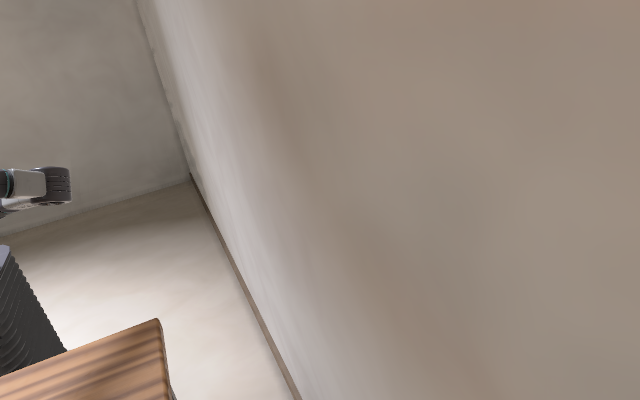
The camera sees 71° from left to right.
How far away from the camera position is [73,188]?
13.786 ft

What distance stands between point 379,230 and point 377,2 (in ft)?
0.791

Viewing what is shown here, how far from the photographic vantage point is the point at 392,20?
346 mm

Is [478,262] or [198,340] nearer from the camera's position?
[478,262]

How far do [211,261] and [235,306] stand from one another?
1.956 feet

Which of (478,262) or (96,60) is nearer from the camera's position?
(478,262)

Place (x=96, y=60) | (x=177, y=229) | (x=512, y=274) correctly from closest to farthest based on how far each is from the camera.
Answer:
(x=512, y=274), (x=177, y=229), (x=96, y=60)

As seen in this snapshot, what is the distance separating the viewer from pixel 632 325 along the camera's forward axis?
0.232 meters

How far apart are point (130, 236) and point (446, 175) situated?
3.650 metres

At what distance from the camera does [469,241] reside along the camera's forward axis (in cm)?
34.4

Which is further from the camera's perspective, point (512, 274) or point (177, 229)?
point (177, 229)

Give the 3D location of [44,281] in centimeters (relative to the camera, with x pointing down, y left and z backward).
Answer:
(57.9, 195.6, -316.1)

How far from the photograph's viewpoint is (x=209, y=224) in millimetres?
3535

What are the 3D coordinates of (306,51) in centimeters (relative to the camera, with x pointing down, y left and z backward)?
(-17.8, 1.6, -53.4)

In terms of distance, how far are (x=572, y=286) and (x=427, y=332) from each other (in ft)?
0.748

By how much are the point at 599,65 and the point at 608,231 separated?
83 millimetres

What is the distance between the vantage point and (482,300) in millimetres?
354

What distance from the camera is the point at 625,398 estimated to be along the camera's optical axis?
0.824ft

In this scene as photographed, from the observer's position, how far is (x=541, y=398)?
1.059ft

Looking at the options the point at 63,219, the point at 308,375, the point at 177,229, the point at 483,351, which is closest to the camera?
the point at 483,351

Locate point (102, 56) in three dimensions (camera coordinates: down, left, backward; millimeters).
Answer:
(-1272, 1927, -3946)

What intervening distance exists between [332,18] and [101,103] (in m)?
4.198

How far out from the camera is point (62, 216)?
4244 millimetres
